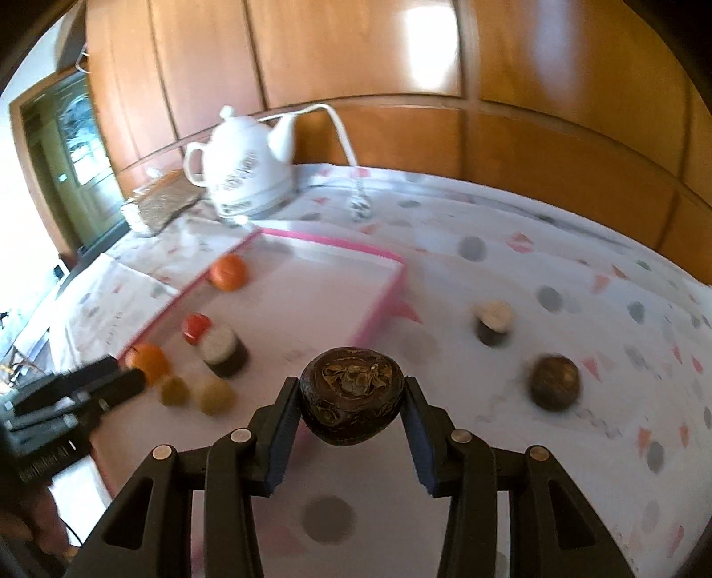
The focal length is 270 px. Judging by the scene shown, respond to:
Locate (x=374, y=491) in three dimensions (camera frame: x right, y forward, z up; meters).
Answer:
(0.014, 0.135, -0.108)

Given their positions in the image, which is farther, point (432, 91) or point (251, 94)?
point (251, 94)

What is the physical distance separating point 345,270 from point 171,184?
50.9cm

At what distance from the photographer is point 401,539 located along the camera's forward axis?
11.1 cm

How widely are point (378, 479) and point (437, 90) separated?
45.5 cm

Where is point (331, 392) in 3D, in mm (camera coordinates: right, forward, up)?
(-7, 98, -31)

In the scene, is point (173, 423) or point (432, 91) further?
point (432, 91)

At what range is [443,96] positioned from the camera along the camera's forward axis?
294 millimetres

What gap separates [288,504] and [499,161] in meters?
0.466

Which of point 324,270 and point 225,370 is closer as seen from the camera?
point 225,370

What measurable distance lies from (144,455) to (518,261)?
394 millimetres

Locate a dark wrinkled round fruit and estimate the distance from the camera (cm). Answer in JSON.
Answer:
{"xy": [352, 396], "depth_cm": 9.7}

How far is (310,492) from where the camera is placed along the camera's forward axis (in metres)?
0.137

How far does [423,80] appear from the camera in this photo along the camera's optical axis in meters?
0.284

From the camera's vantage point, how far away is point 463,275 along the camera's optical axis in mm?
256

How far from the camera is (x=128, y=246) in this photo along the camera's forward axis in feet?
1.571

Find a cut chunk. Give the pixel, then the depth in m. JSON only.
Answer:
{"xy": [493, 323], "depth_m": 0.190}

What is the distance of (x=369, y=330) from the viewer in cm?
19.7

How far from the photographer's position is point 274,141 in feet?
1.146
